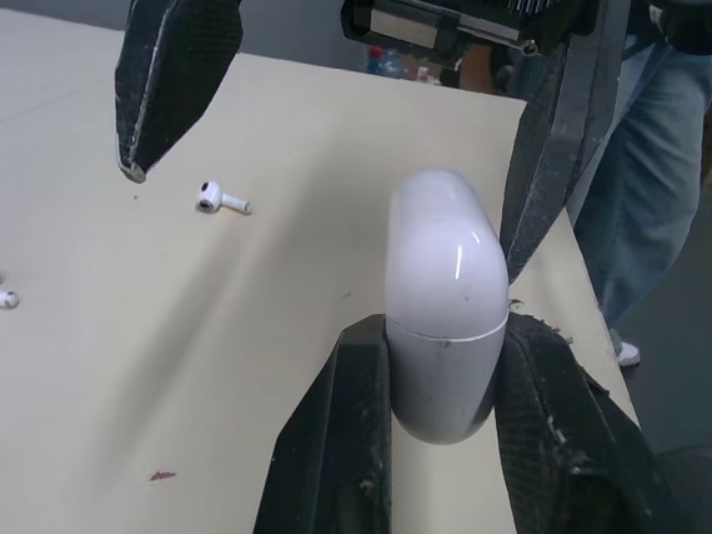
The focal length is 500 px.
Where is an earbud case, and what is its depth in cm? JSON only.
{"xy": [444, 269], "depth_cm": 7.5}
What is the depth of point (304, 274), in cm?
25.3
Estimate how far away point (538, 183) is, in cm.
10.1
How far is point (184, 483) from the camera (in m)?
0.16
